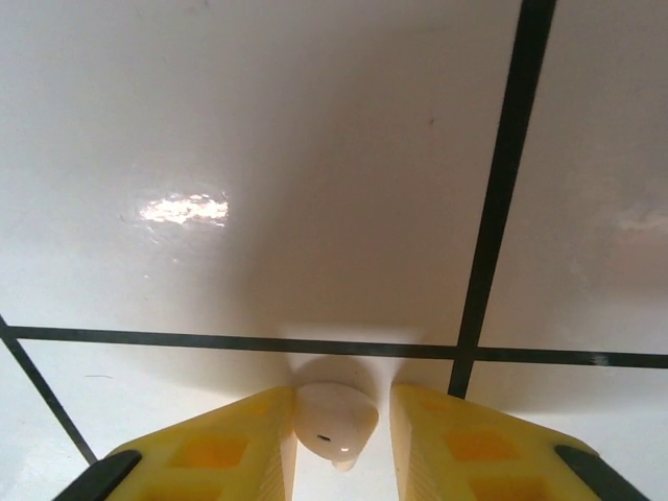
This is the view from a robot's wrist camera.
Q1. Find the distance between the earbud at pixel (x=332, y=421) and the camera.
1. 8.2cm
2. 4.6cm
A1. 1.

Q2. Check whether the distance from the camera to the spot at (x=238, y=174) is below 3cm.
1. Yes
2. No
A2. 2.

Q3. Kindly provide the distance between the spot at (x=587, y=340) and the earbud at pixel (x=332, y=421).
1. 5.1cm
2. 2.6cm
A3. 1.

